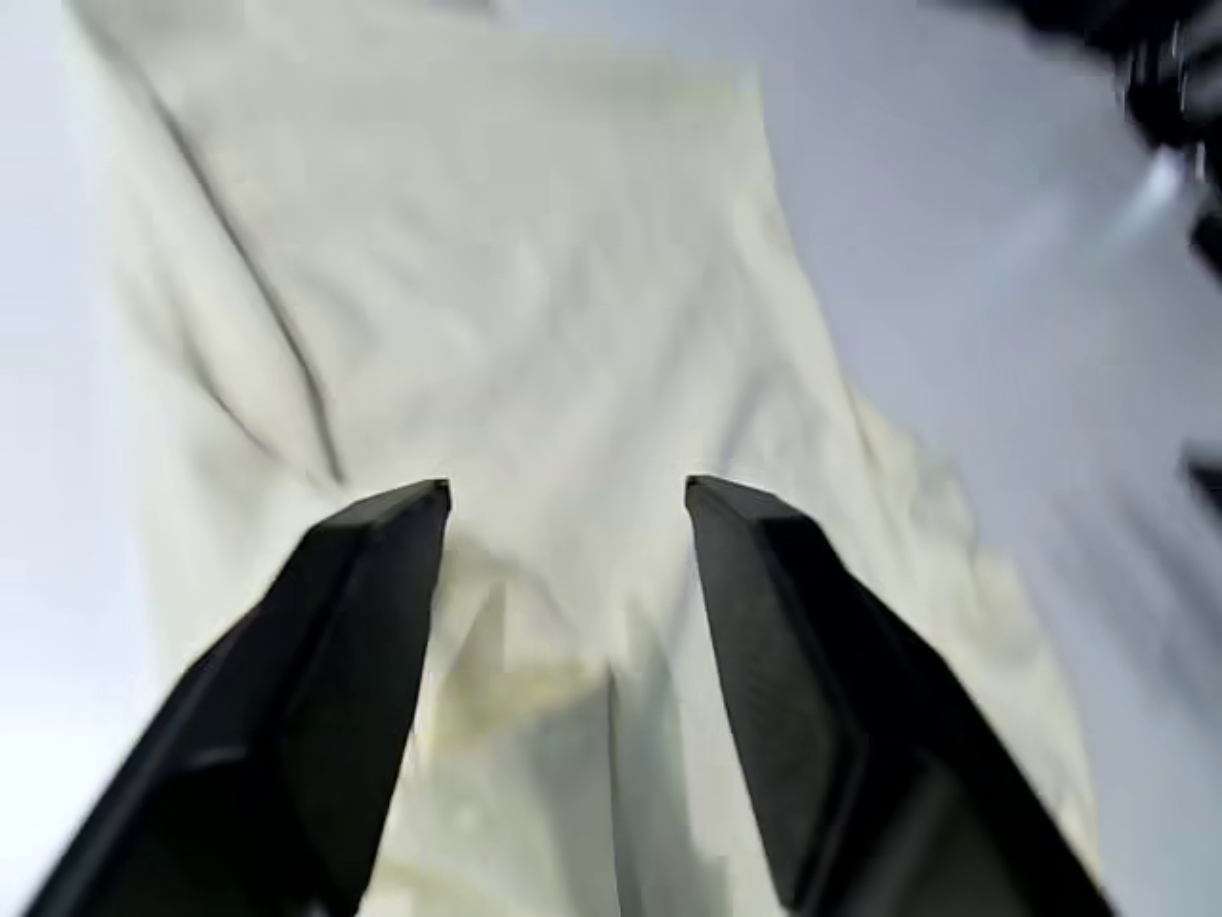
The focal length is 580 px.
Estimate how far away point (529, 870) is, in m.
0.156
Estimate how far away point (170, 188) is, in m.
0.202
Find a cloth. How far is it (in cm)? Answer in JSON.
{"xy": [426, 243], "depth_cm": 23.7}
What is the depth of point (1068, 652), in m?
0.279
